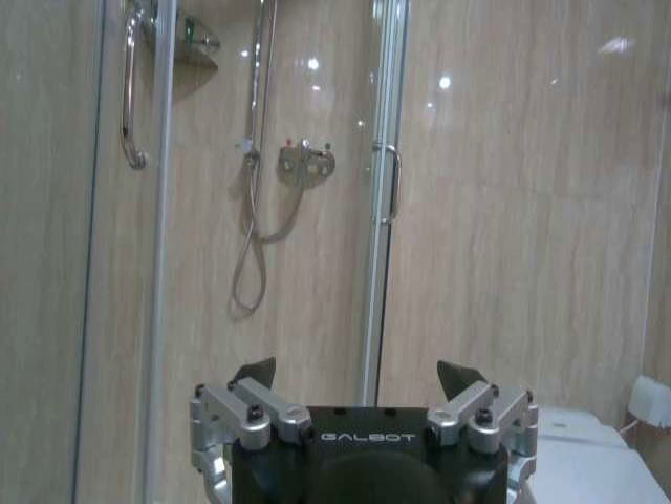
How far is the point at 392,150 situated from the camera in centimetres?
88.6

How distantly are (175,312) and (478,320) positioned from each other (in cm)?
114.8

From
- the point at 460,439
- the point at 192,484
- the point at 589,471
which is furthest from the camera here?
the point at 192,484

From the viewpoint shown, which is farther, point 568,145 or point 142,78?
point 568,145

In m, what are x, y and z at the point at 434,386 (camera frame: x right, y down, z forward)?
(0.344, 0.375, 1.287)

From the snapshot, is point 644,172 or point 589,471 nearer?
point 589,471

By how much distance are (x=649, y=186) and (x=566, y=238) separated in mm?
365

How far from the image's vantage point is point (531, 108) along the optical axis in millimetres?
1316

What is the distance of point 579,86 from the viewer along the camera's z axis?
131.5 cm

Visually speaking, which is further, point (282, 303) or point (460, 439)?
point (282, 303)

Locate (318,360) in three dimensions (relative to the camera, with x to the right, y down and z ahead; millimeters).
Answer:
(-97, 297, 1275)

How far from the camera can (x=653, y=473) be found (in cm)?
120.8

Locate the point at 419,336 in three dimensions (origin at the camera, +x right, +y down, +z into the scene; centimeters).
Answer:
(29.1, 23.3, 130.0)

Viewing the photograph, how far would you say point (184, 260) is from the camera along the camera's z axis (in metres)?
1.256

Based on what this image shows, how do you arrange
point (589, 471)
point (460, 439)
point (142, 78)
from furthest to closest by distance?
point (142, 78) > point (589, 471) > point (460, 439)

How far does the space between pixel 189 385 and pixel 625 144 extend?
181.3 centimetres

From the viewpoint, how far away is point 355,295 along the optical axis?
1.244 metres

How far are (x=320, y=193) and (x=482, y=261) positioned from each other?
2.159ft

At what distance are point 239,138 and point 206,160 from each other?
14.0 centimetres

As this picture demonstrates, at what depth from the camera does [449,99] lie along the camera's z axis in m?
1.309

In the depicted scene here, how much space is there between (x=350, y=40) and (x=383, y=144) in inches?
22.73

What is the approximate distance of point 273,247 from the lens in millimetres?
1274

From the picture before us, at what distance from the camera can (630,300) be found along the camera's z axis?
4.389 ft
